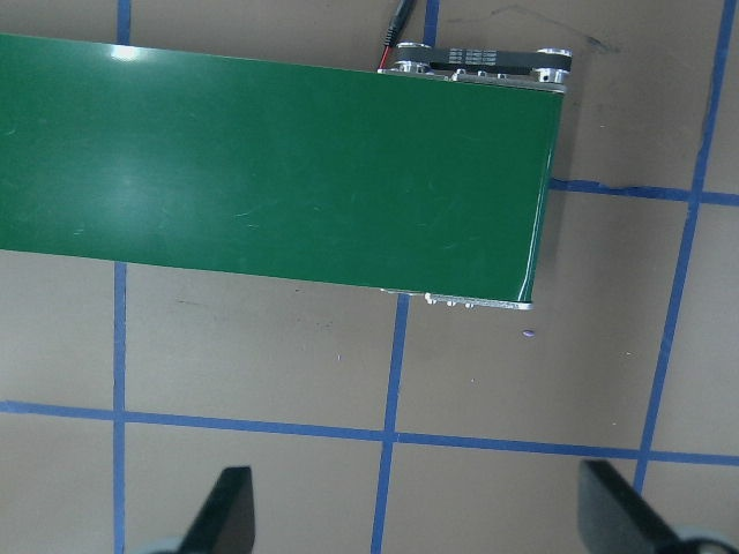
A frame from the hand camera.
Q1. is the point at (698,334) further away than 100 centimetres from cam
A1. No

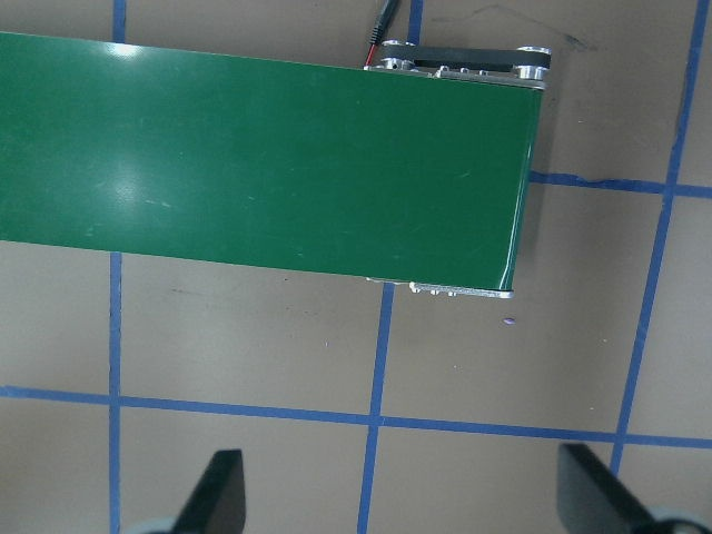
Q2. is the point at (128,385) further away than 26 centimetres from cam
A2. Yes

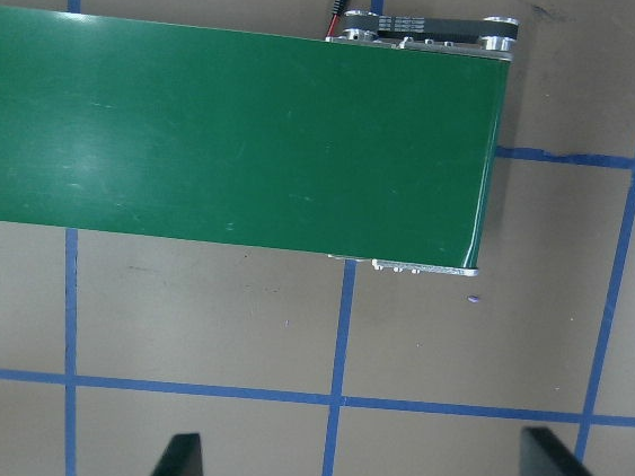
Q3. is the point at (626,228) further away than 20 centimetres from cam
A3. Yes

